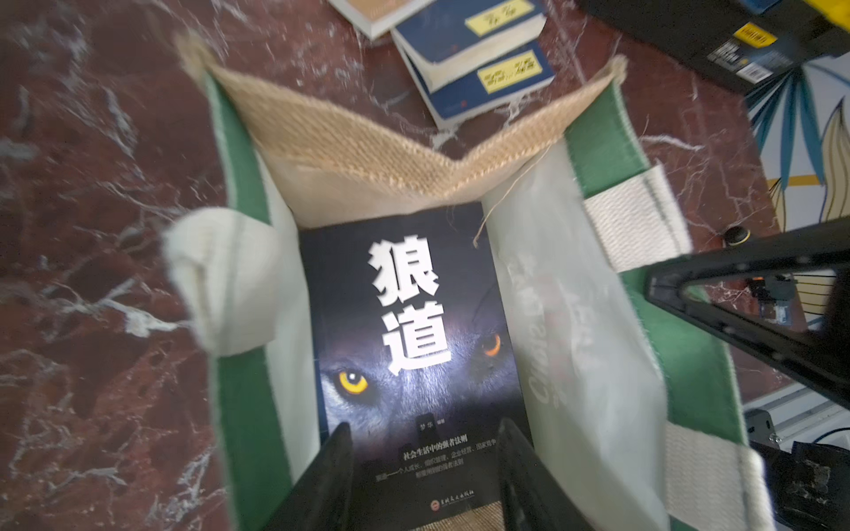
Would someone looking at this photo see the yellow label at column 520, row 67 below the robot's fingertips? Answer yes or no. no
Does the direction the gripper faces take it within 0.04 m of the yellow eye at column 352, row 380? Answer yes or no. no
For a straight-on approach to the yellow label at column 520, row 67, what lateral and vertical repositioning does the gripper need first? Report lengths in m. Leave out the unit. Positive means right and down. +0.128, -0.128
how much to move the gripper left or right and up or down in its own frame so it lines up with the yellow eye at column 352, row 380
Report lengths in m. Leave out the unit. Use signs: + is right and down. -0.052, +0.080
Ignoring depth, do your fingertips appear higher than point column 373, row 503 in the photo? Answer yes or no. yes
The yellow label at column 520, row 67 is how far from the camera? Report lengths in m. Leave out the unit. 0.392
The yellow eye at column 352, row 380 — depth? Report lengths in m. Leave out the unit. 0.216
